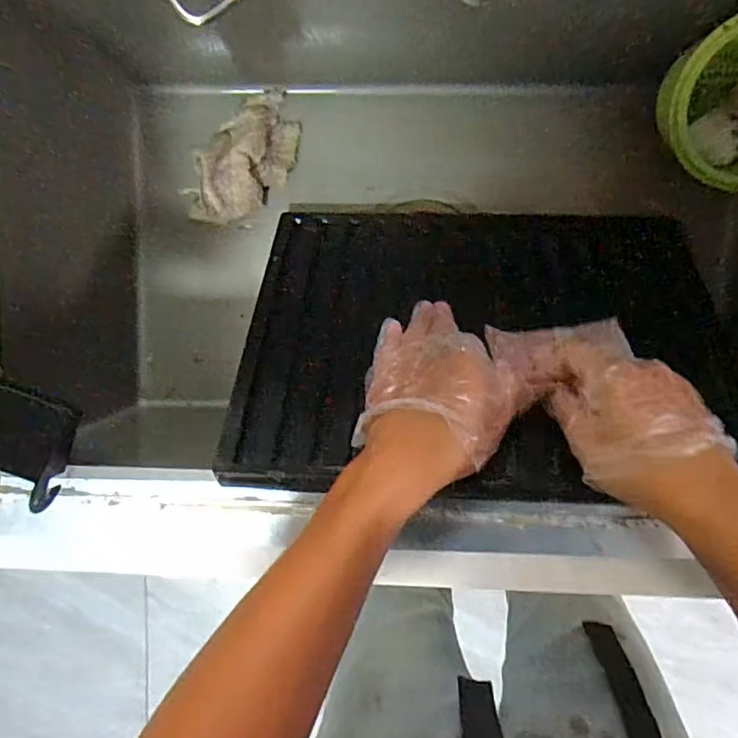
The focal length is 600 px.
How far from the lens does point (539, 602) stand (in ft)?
2.140

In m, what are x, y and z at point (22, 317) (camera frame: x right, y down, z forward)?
(-0.279, -0.042, 0.486)

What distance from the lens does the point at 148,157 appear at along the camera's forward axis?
2.085 feet

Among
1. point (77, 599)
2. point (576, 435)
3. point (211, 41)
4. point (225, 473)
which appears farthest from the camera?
point (77, 599)

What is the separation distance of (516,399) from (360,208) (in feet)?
0.994

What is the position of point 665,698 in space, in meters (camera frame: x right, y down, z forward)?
(0.266, 0.296, 0.541)

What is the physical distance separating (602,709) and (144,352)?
55.1 cm

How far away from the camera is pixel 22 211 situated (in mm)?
482

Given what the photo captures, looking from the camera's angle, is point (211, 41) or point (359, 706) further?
point (211, 41)

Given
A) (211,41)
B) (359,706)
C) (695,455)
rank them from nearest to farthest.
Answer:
(695,455), (359,706), (211,41)

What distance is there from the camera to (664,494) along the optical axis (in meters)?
0.325

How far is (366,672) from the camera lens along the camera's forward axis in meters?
0.585

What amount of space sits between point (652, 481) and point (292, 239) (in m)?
0.391

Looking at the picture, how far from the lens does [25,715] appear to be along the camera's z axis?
4.761 ft

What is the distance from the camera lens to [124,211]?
0.616 m

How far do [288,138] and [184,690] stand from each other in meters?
0.507

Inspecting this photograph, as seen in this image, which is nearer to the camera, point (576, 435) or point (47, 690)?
point (576, 435)

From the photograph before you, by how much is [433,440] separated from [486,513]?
0.345ft

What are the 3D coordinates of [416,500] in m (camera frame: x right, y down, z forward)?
(0.028, 0.078, 0.356)

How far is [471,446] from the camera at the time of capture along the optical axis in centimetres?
36.9

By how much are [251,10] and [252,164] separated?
6.74 inches

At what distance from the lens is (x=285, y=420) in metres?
0.448

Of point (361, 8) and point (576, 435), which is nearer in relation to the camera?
point (576, 435)
